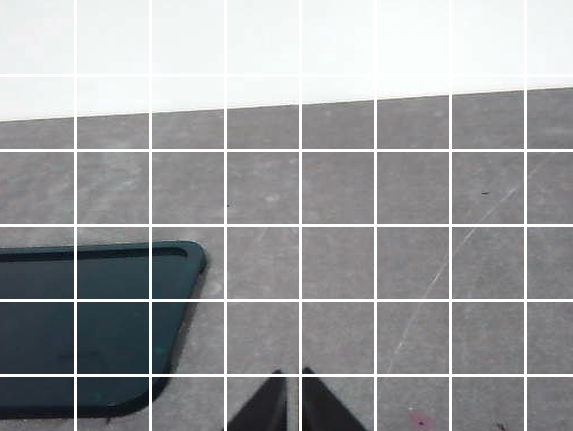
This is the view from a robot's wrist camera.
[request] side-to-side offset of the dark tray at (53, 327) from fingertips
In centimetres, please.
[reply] 15.1 cm left
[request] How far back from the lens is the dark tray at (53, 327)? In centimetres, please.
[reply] 32.8 cm
